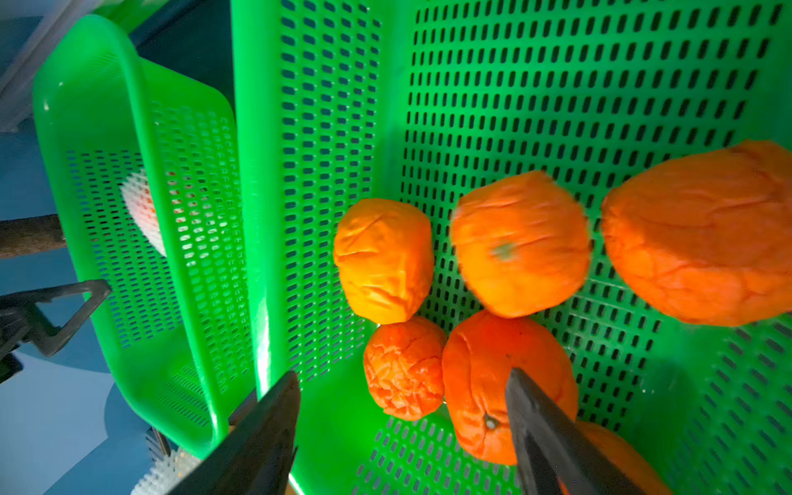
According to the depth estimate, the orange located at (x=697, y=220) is 10.1 centimeters from the camera.
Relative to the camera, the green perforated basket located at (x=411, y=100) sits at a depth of 19.5 centimeters.
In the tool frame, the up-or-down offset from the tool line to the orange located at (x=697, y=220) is 4.6 centimeters up.
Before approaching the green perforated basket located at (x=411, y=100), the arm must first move 0.8 centimeters right and 7.8 centimeters up.
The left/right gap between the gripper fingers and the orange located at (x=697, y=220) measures 10.9 centimeters right.
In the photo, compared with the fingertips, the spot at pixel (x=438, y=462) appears lower.
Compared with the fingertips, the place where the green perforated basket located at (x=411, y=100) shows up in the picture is higher.
